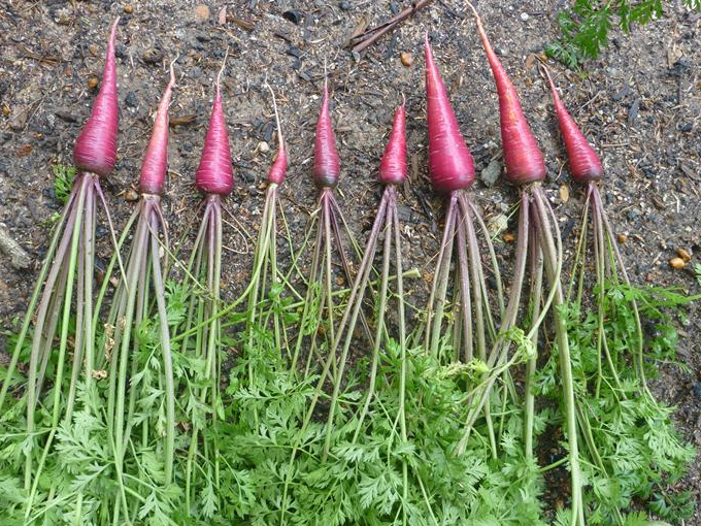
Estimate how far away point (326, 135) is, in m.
0.69
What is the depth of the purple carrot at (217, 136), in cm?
70.2
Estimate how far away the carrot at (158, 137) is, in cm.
70.9
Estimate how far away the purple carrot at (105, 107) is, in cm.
71.6
